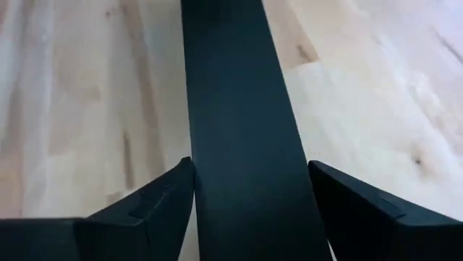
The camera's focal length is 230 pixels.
If I want the jaws centered on the black strip at (259, 222) vertically in the wrist view, how far up or down do I go (m)? Tell me briefly.
A correction of 0.006 metres down.
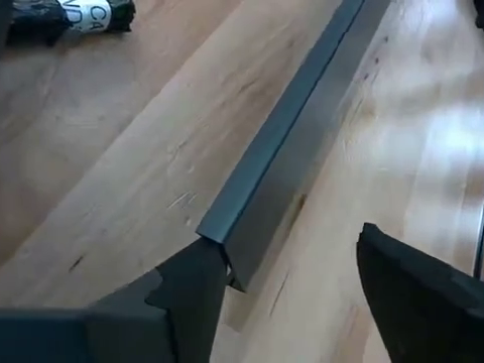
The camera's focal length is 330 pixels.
If I want the jaws centered on the white label at (92, 21) vertically in the wrist view, how far up or down do I go (m)? Tell me briefly.
A correction of 0.070 metres up.
